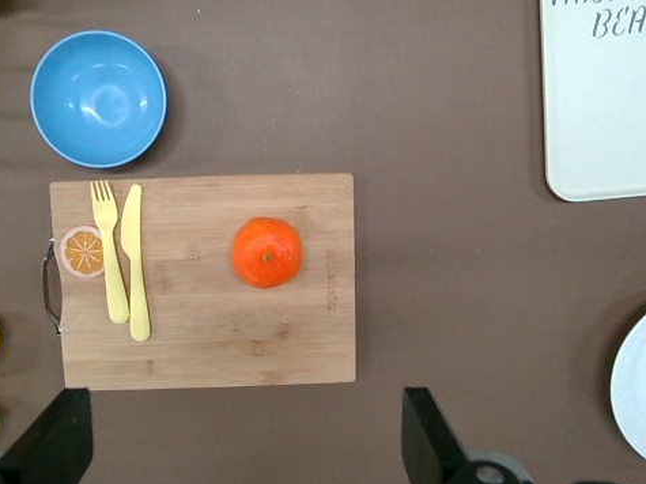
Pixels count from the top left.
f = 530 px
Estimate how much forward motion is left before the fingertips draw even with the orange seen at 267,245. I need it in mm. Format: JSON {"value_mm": 357}
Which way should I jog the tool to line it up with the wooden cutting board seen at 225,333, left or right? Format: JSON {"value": "left"}
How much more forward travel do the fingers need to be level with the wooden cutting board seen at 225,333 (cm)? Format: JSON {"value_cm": 41.4}
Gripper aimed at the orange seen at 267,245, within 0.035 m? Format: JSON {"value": true}
